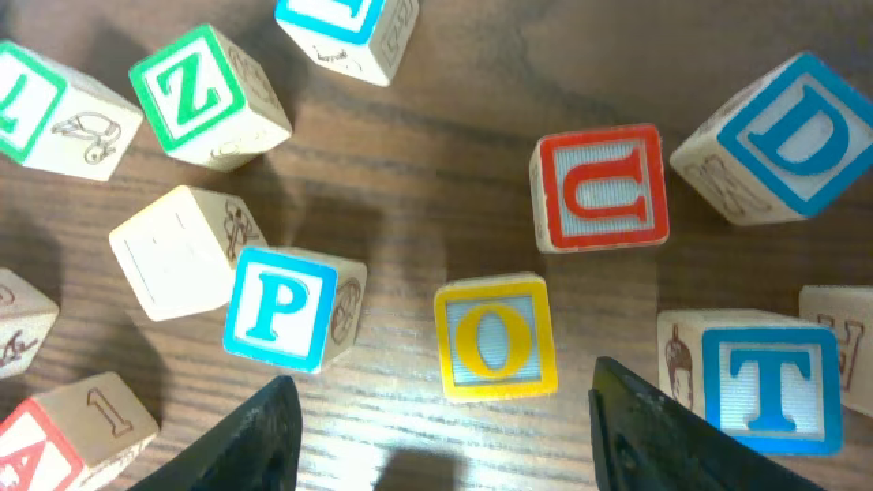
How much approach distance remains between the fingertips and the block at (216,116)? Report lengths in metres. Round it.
0.06 m
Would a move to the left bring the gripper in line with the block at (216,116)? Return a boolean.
true
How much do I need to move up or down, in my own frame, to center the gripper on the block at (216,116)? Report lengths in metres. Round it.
0.05 m up
